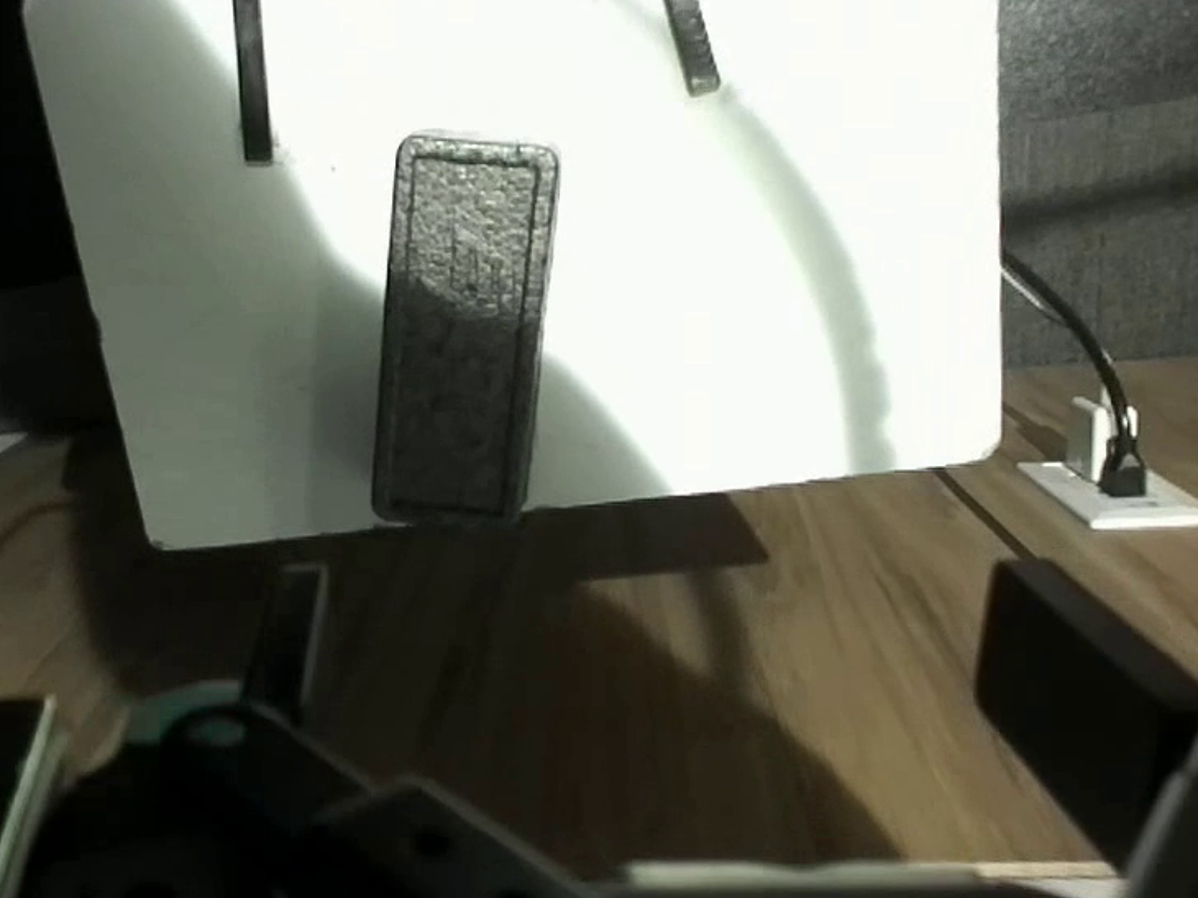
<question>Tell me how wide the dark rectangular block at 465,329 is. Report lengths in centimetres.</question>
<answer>5 centimetres</answer>
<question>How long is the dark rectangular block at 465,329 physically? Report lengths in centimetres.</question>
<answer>12 centimetres</answer>
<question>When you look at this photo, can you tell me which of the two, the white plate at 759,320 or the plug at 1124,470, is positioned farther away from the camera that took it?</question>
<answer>the plug</answer>
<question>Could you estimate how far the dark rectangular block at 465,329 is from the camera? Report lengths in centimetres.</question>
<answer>39 centimetres</answer>
